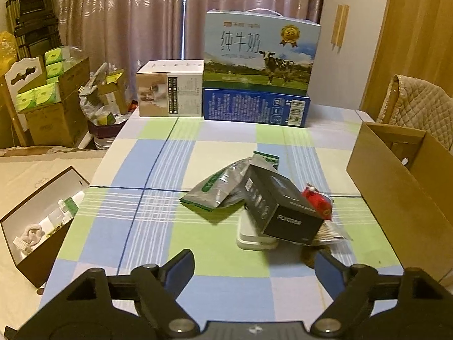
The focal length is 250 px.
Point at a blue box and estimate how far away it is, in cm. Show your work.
Position in the image: (255, 107)
Opposite edges: (202, 102), (308, 110)
Size in the image = sqrt((308 - 202)^2 + (110 - 102)^2) = 106 px
Physical size: about 28.1 cm
Depth = focal length * physical size / size in the image = 250 * 28.1 / 106 = 66.3 cm
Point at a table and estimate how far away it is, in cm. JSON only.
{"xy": [155, 168], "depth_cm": 48.2}
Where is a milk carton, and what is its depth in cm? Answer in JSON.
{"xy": [260, 63], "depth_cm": 55.3}
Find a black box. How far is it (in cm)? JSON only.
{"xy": [284, 209], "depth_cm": 29.3}
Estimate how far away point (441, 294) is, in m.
0.07
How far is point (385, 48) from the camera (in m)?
0.68
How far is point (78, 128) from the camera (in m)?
1.02
